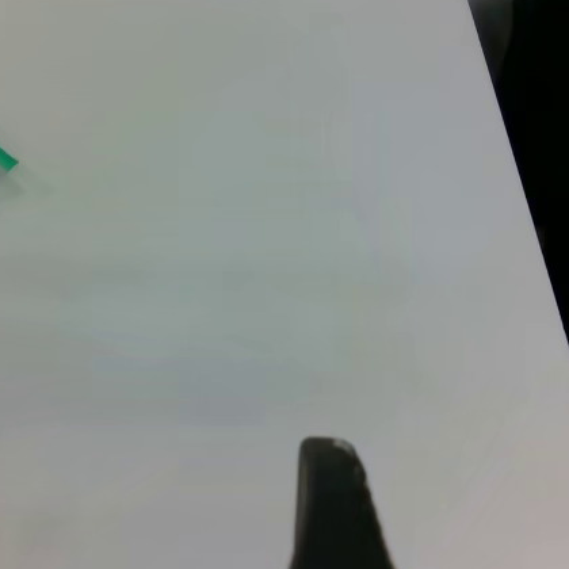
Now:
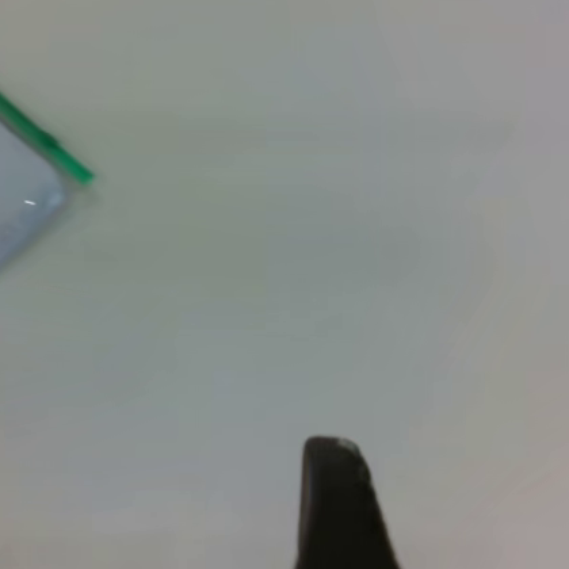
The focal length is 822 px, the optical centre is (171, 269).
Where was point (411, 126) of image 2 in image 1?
[321, 129]
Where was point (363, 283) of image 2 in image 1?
[277, 264]
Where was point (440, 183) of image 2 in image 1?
[349, 178]
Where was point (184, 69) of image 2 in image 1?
[109, 74]
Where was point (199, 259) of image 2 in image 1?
[119, 240]
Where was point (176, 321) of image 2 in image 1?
[95, 297]
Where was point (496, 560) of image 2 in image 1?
[407, 520]
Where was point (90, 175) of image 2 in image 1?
[15, 162]
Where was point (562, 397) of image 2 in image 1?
[466, 368]
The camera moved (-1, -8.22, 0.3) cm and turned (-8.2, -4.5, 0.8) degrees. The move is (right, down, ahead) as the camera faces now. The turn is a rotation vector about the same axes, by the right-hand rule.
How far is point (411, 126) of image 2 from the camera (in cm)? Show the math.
Same point in image 1: (321, 129)
Lens distortion: small
With the camera's turn undone = (321, 129) rotated by (8.2, 4.5, -0.8) degrees = (393, -2)
Shift in y = -2 - 126 = -128 px
Pixels from centre = -2 - 269 = -271 px
Depth = (focal length * move down - pixels from centre * move ahead) / shift = (822 * (-8.22) - (-271) * 0.3) / (-128) = (-6756.84 - (-81.3)) / (-128) = -6675.54 / (-128) = 52.2 cm
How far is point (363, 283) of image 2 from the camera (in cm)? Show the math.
Same point in image 1: (277, 264)
Lens distortion: small
With the camera's turn undone = (277, 264) rotated by (8.2, 4.5, -0.8) degrees = (344, 143)
Shift in y = 143 - 283 = -140 px
Pixels from centre = 143 - 269 = -126 px
Depth = (focal length * move down - pixels from centre * move ahead) / shift = (822 * (-8.22) - (-126) * 0.3) / (-140) = (-6756.84 - (-37.8)) / (-140) = -6719.04 / (-140) = 48.0 cm
